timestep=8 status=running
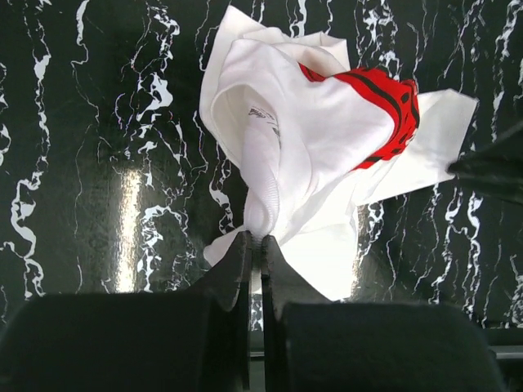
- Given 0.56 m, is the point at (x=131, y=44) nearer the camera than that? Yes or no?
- Yes
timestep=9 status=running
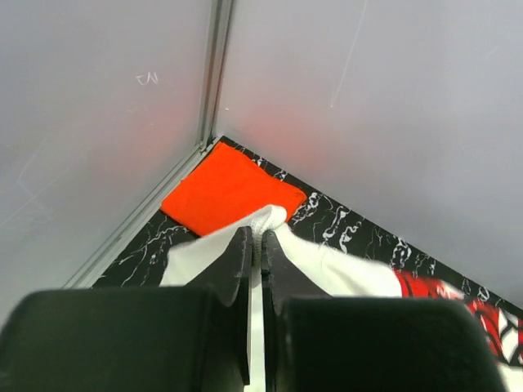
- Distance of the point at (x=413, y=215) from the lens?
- ~0.682 m
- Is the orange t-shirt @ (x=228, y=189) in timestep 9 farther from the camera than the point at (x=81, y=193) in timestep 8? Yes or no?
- Yes
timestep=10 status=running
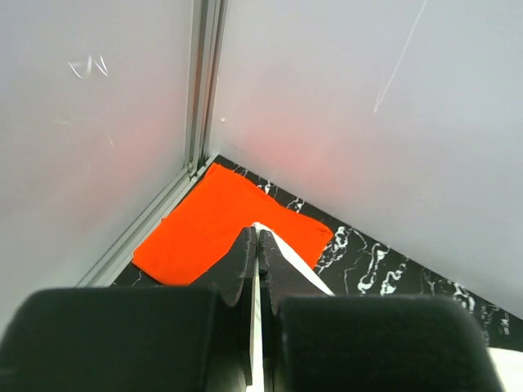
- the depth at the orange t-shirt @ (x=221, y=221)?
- ~0.498 m
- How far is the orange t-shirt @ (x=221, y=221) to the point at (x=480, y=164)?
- ~0.359 m
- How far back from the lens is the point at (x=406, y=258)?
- ~0.572 m
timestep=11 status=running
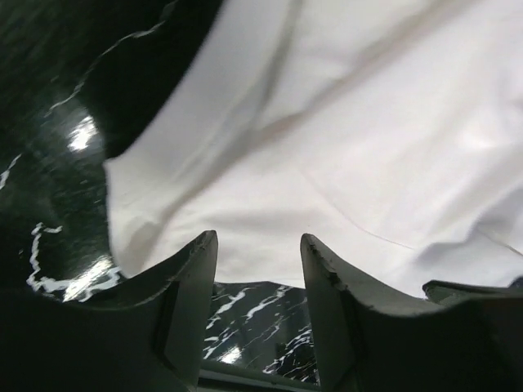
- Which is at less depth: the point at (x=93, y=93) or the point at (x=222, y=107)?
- The point at (x=93, y=93)
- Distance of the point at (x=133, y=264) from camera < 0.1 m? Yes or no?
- No
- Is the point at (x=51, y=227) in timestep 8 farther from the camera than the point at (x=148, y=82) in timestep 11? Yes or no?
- Yes
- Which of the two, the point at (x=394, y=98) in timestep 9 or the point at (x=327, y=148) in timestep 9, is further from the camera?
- The point at (x=327, y=148) in timestep 9
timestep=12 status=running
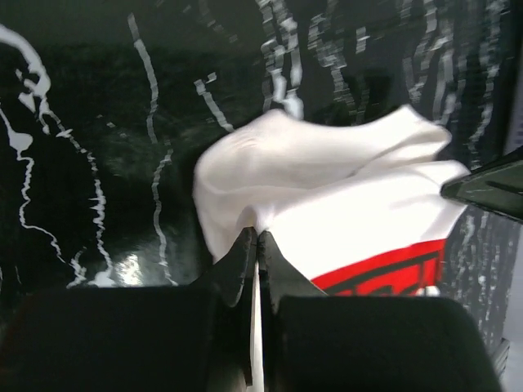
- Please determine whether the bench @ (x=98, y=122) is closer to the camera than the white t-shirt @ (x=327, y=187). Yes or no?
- Yes
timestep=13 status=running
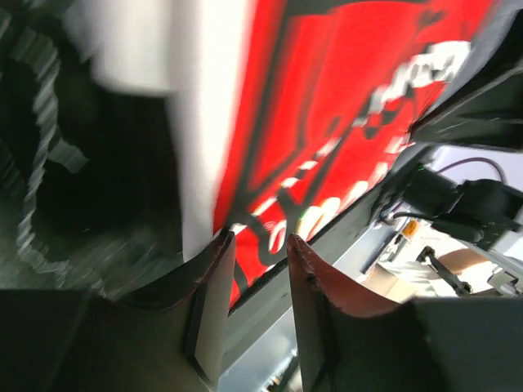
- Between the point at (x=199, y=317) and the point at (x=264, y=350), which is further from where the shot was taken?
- The point at (x=264, y=350)
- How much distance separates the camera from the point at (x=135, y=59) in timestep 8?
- ~0.360 m
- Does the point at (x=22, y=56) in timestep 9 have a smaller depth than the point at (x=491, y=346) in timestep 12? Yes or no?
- Yes
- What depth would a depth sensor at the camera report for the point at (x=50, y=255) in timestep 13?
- ~0.100 m
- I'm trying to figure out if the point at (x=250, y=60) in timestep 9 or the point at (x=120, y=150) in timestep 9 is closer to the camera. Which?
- The point at (x=120, y=150) in timestep 9
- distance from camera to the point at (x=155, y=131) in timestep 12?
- ~0.150 m
